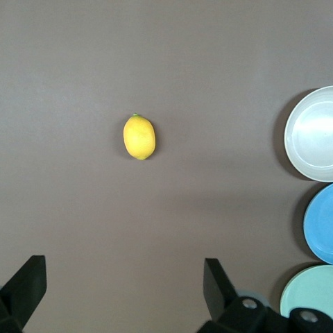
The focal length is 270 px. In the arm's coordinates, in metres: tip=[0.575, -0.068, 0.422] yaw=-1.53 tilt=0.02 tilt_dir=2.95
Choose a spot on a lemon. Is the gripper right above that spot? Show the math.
Lemon: pixel (140, 136)
Going straight down, the gripper lands at: (138, 177)
Offset right in the image ~ 0.007 m
Offset up in the image ~ 0.088 m
Image right, in the arm's axes = (cos(yaw), sin(yaw)) = (cos(-1.53), sin(-1.53)) = (0.041, -0.999)
Image up, in the arm's axes = (-sin(yaw), cos(yaw)) = (0.999, 0.041)
Move = offset right * image right + offset up * image up = 0.007 * (0.041, -0.999) + 0.088 * (0.999, 0.041) = (0.088, -0.003) m
New position = tip + move = (0.575, -0.068) + (0.088, -0.003) = (0.663, -0.071) m
Length of the move = sqrt(0.088**2 + (-0.003)**2) = 0.088 m
Lined up (within 0.02 m)? 0.088 >= 0.02, so no
